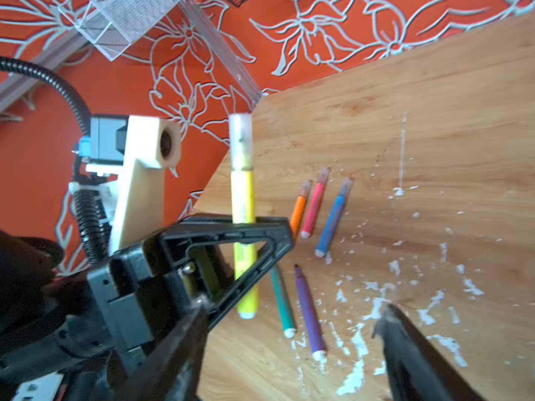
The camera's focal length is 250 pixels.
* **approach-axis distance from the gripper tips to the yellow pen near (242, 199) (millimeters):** 80
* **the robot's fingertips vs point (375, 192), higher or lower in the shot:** lower
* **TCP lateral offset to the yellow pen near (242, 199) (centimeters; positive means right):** -3.3
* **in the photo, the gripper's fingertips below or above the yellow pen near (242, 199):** below
